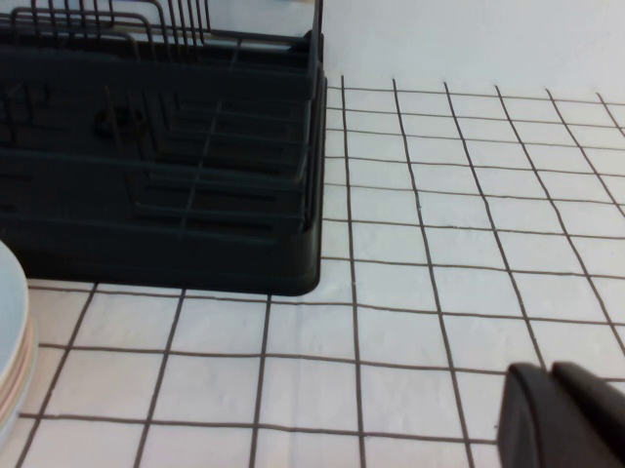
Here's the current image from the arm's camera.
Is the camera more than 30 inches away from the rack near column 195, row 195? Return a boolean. False
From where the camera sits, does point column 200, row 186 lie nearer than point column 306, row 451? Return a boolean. False
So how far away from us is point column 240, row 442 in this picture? 11.7 inches.
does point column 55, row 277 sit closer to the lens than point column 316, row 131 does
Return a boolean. True
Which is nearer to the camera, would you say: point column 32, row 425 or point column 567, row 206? Point column 32, row 425.
